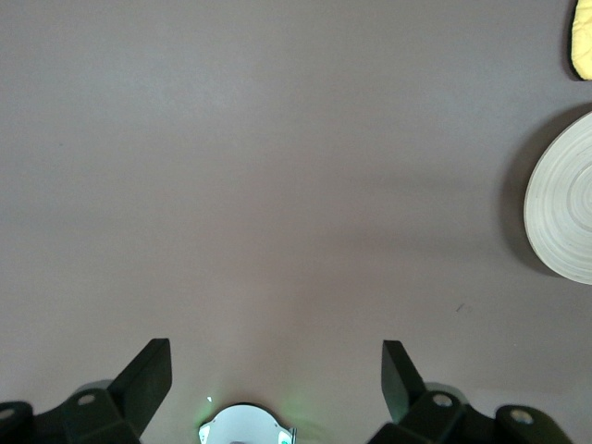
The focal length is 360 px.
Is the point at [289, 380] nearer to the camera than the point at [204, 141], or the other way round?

point at [204, 141]

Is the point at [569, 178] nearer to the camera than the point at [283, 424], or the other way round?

point at [569, 178]

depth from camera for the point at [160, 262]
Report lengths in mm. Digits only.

643

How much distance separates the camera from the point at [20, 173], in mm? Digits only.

604

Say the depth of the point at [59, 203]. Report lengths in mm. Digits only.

617

